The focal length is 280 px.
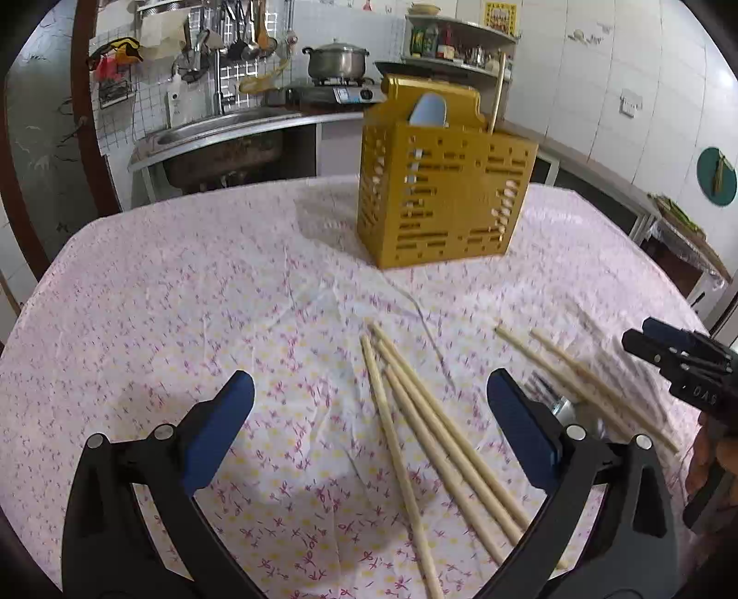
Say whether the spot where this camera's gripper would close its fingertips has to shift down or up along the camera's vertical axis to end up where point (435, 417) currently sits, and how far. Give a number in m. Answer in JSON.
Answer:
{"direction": "down", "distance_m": 0.039}

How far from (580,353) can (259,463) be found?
0.26 m

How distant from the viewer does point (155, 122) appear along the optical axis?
2.629 ft

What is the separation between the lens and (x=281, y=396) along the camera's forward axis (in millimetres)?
160

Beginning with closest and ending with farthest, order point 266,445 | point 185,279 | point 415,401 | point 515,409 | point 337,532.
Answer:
1. point 515,409
2. point 337,532
3. point 266,445
4. point 415,401
5. point 185,279

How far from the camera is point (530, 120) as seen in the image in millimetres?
1403

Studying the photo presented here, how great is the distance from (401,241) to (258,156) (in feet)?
2.69

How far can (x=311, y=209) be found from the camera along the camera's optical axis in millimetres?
319

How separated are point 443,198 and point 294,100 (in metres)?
1.20

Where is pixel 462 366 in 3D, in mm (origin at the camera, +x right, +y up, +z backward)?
(65, -50, -185)

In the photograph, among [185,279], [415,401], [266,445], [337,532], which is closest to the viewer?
[337,532]

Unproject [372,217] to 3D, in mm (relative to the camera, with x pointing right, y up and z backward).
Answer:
(4, 67, -246)

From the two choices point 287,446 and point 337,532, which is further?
point 287,446

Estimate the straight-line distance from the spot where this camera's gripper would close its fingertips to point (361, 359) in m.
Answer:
0.06

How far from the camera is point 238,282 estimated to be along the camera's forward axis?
0.23m

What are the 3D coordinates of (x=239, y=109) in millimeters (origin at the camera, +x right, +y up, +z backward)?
(-565, 807, -966)

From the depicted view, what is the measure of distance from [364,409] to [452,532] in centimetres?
9.1

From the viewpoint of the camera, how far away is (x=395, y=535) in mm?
106

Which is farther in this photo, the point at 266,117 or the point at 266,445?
the point at 266,117

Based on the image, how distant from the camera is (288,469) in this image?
5.04 inches

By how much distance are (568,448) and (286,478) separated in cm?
13.2

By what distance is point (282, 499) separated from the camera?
11.5cm

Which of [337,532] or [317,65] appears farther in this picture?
[317,65]

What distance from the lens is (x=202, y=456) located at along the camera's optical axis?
61mm

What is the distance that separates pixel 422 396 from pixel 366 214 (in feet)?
0.56

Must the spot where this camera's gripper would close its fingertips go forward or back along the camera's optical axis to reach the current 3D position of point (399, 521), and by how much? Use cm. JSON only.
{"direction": "back", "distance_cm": 1.9}

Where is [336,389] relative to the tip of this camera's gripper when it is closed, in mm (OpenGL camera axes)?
(-19, -24, -37)
